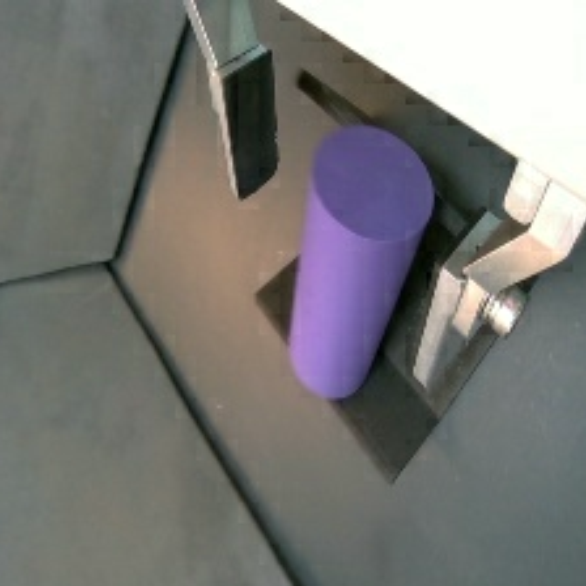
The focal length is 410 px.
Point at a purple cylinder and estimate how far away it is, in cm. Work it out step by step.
Location: (370, 197)
Endpoints: (302, 255), (406, 270)
Apparent size = √((406 − 302)² + (270 − 255)²) = 105 px
Actual size ≈ 4.3 cm
Depth = focal length × actual size / apparent size = 410 × 4.3 / 105 = 16.8 cm
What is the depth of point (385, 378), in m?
0.24
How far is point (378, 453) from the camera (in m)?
0.22
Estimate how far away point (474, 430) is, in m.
0.23
